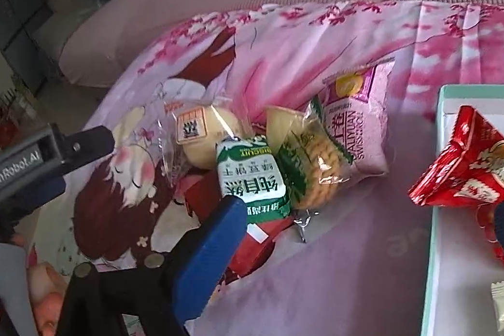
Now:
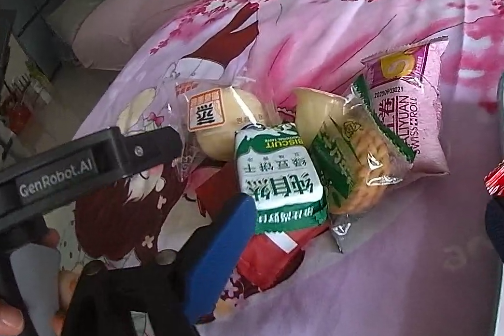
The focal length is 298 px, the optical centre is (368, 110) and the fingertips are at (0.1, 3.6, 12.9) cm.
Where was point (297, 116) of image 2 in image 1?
[267, 129]
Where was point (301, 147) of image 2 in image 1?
[269, 154]
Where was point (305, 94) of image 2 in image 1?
[273, 111]
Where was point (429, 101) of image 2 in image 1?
[375, 114]
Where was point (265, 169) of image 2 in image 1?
[240, 173]
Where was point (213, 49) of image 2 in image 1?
[196, 70]
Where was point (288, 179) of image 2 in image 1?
[258, 180]
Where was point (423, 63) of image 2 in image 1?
[370, 82]
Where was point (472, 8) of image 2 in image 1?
[425, 28]
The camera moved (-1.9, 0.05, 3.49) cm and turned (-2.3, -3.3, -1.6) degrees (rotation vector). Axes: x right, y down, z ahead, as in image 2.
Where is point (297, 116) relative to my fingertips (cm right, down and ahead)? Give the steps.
Same point in image 1: (267, 129)
Lens distortion: too large to triangulate
Estimated depth ~ 18.6 cm
Right of the camera = (x - centre x) * depth / focal length = (297 - 368) * 18.6 / 298 = -4.4 cm
Down from the camera = (y - centre y) * depth / focal length = (116 - 110) * 18.6 / 298 = 0.4 cm
Offset = (right, down, depth) - fingertips = (-4.4, 0.4, 18.6) - (0.1, 3.6, 12.9) = (-4.5, -3.2, 5.7) cm
Between the fingers? no
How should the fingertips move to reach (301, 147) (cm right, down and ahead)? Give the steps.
Same point in image 1: (269, 154)
Lens distortion: too large to triangulate
Estimated depth ~ 16.1 cm
Right of the camera = (x - centre x) * depth / focal length = (301 - 368) * 16.1 / 298 = -3.6 cm
Down from the camera = (y - centre y) * depth / focal length = (147 - 110) * 16.1 / 298 = 2.0 cm
Offset = (right, down, depth) - fingertips = (-3.6, 2.0, 16.1) - (0.1, 3.6, 12.9) = (-3.7, -1.6, 3.2) cm
Between the fingers? no
